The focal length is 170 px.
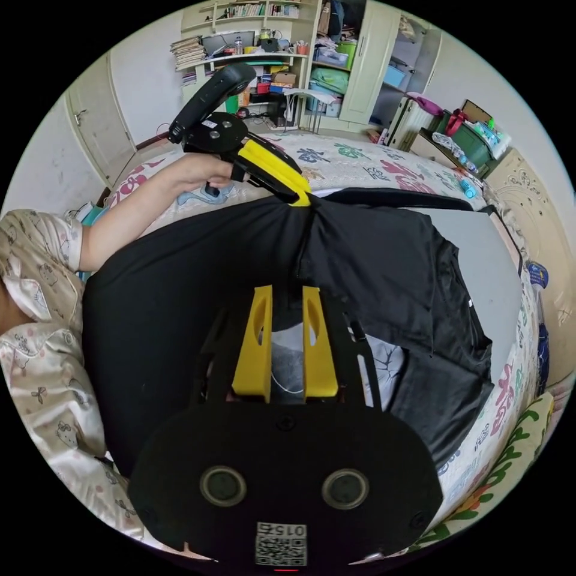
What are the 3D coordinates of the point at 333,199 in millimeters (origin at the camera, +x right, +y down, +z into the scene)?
(75, -157, 255)

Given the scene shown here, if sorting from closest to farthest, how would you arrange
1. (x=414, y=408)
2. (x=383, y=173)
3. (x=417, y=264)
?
1. (x=414, y=408)
2. (x=417, y=264)
3. (x=383, y=173)

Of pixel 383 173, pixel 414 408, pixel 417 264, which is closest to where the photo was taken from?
pixel 414 408

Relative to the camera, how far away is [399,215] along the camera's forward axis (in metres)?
0.237

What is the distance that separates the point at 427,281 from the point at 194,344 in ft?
1.036

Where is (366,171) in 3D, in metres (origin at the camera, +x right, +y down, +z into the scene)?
(0.193, -0.303, 0.332)

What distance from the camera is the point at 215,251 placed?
0.200m

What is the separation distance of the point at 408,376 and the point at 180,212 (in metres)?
0.406

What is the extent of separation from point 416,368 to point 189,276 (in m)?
0.297

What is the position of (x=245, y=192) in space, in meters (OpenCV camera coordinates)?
(-0.076, -0.176, 0.261)

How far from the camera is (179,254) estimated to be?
19.9 centimetres

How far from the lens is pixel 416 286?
194 mm

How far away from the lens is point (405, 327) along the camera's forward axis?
0.175 meters

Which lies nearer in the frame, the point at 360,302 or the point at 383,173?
the point at 360,302

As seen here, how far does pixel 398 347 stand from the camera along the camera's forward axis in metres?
0.169

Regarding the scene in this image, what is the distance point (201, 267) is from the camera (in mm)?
193

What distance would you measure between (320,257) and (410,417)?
22.5 centimetres

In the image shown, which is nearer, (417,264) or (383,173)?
(417,264)

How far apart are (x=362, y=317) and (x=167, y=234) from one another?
0.951ft

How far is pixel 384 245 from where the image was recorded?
211 millimetres

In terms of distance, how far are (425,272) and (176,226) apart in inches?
14.96

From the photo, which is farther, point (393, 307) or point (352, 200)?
point (352, 200)

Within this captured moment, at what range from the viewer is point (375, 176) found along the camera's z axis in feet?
1.071
